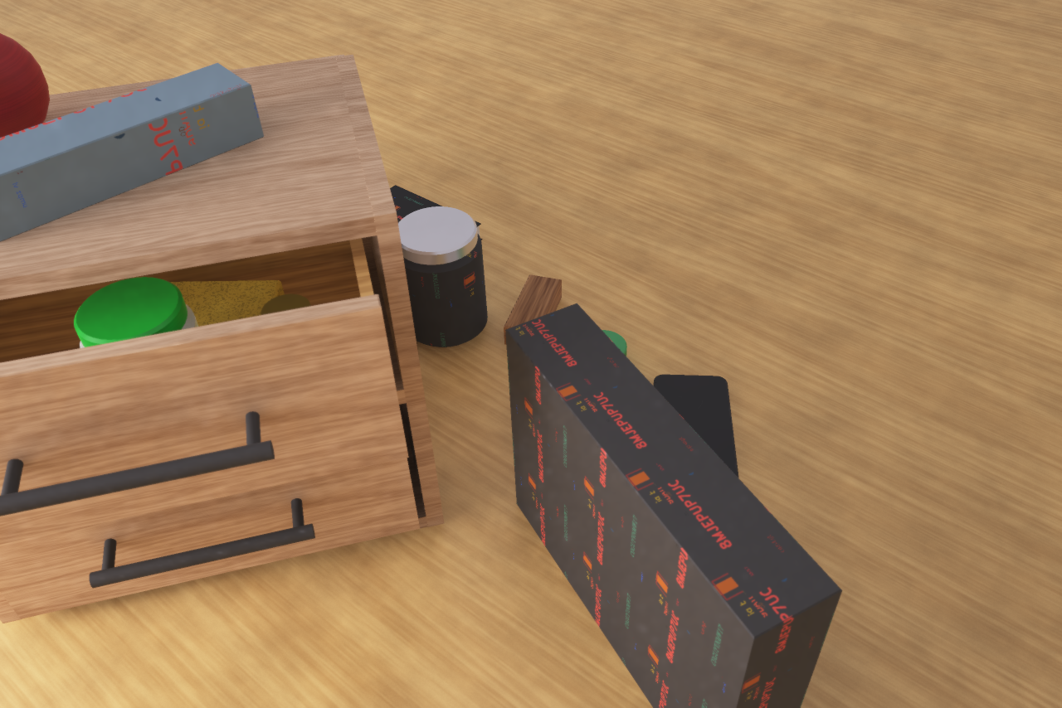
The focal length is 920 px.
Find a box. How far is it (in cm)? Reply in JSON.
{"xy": [658, 528], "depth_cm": 51.5}
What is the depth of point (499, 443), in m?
0.816
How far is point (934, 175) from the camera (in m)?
1.115
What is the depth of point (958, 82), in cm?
128.9
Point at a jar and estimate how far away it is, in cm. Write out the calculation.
Location: (444, 275)
Endpoints: (435, 206), (457, 344)
Span in pixels = √((457 - 435)² + (344 - 206)²) = 140 px
Actual span ≈ 13.5 cm
Distance from the camera = focal length × actual span / span in pixels = 920 × 13.5 / 140 = 88.7 cm
